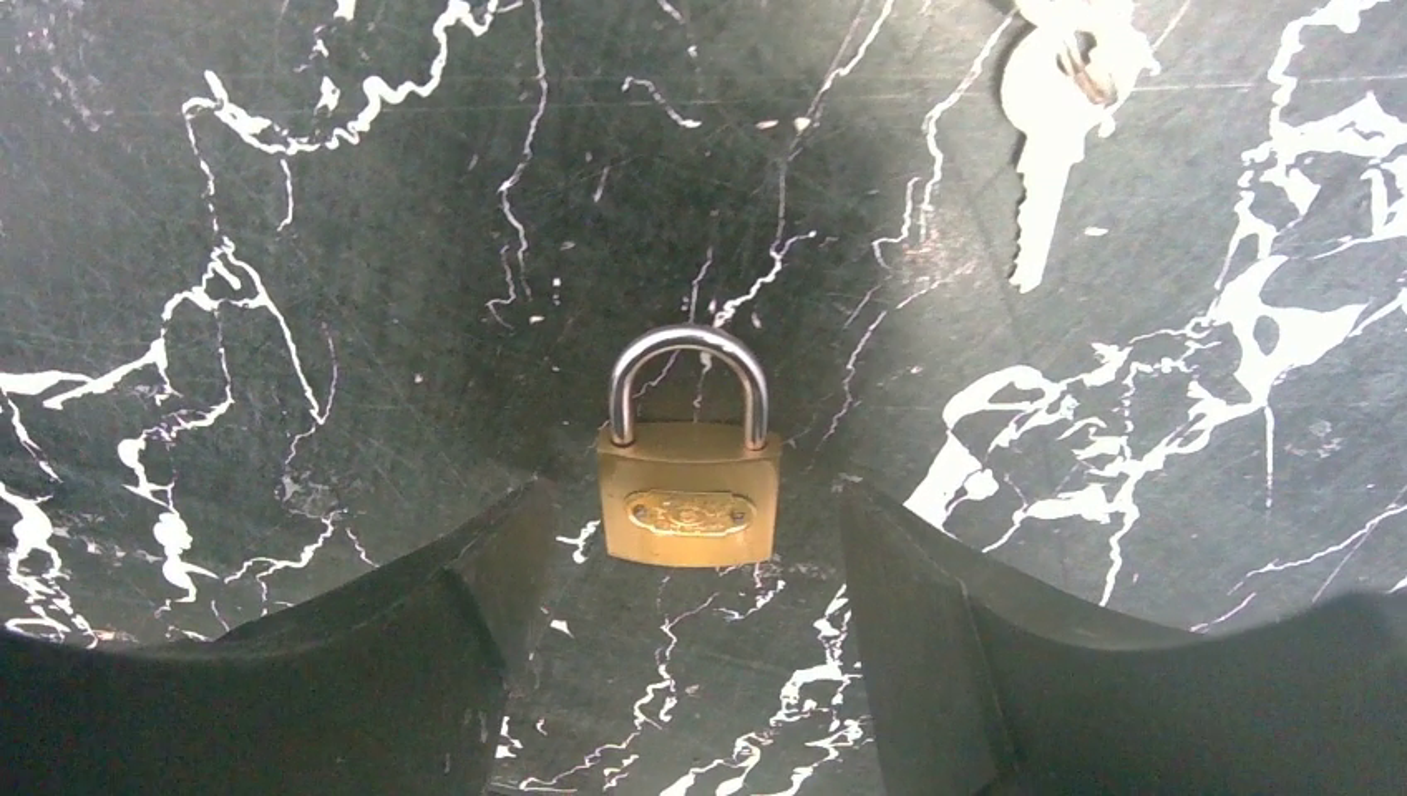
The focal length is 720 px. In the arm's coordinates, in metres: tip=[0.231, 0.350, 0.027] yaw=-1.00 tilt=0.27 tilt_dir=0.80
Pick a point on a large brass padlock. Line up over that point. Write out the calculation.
Large brass padlock: pixel (691, 473)
Where the gripper would land: (695, 497)
Offset right in the picture ≈ 0.000 m
Offset up in the picture ≈ 0.009 m
Picture right, in the arm's axes = (cos(yaw), sin(yaw)) = (cos(-1.00), sin(-1.00)) = (0.540, -0.841)
Picture up, in the arm's axes = (-sin(yaw), cos(yaw)) = (0.841, 0.540)
Move = offset right * picture right + offset up * picture up = 0.000 * (0.540, -0.841) + 0.009 * (0.841, 0.540) = (0.008, 0.005) m
New position = tip + move = (0.231, 0.350) + (0.008, 0.005) = (0.239, 0.355) m
Distance to move = sqrt(0.008^2 + 0.005^2) = 0.009 m
Lined up already (within 0.02 m)? 0.009 < 0.02, so yes
